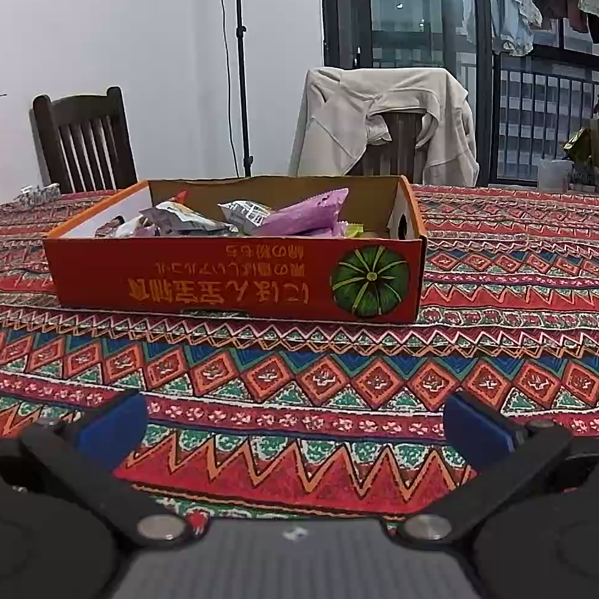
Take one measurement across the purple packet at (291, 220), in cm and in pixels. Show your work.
Actual size ≈ 8.2 cm
Edge pixels: (254, 230), (341, 207)
Size in pixels = √((341 - 254)² + (230 - 207)²) = 90 px
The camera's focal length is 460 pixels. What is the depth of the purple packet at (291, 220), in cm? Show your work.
Depth = focal length · actual size / size in pixels = 460 · 8.2 / 90 = 41.9 cm
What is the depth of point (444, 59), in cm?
191.8
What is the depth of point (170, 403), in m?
0.271
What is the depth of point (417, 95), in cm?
118.6
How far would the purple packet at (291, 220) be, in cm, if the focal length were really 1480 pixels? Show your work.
Depth = focal length · actual size / size in pixels = 1480 · 8.2 / 90 = 134.8 cm
